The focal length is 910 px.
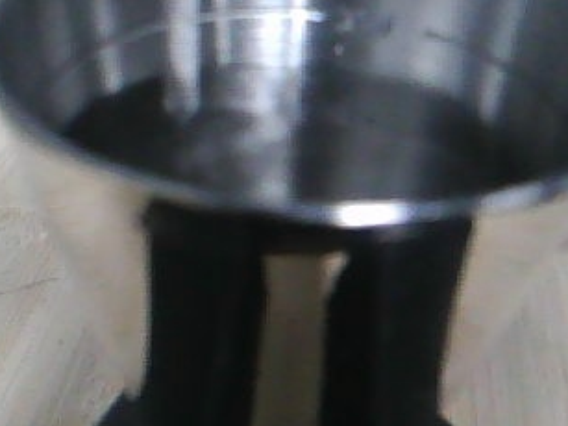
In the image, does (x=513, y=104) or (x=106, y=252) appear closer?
(x=106, y=252)

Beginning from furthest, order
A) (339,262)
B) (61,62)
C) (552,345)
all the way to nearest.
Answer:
(552,345) → (61,62) → (339,262)

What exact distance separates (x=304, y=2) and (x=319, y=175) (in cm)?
1.6

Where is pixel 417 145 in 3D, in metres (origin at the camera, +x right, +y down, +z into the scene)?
(0.013, -0.006, 0.086)

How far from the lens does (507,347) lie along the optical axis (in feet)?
0.68

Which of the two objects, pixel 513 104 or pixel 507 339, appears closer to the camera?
pixel 513 104

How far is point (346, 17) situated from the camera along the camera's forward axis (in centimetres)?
8.2

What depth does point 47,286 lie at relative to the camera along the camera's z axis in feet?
0.69

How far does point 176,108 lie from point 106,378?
0.387 feet

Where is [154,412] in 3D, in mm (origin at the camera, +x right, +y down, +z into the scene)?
(-9, 14, 65)

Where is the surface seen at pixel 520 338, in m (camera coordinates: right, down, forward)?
(0.054, 0.028, 0.211)

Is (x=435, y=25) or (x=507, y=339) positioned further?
(x=507, y=339)

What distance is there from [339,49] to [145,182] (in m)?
0.04

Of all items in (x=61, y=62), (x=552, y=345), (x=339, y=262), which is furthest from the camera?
(x=552, y=345)

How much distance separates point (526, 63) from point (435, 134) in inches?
0.42

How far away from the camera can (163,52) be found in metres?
0.08

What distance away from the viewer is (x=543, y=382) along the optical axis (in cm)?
20.1

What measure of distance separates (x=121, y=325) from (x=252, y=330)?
0.01 meters

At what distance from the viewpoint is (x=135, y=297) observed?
0.05m

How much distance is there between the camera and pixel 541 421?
7.57 inches

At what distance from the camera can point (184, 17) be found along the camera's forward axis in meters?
0.08

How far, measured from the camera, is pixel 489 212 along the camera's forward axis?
4.7cm
